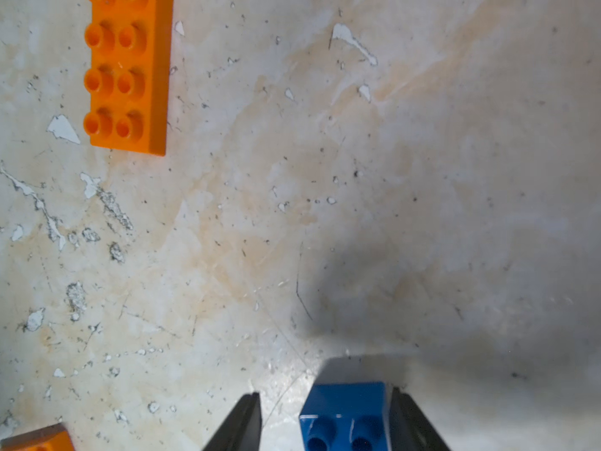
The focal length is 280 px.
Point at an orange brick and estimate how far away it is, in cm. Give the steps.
Pixel: (127, 36)
Endpoints: (86, 73), (168, 77)
Size in pixels = sqrt((168 - 86)**2 + (77 - 73)**2) = 82 px
Physical size ~ 3.3 cm
Depth = focal length * physical size / size in pixels = 280 * 3.3 / 82 = 11.3 cm
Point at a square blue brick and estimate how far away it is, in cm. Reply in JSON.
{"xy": [344, 410], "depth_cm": 10.2}
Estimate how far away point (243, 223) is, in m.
0.122
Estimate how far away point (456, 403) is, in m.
0.111
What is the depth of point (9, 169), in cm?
15.0
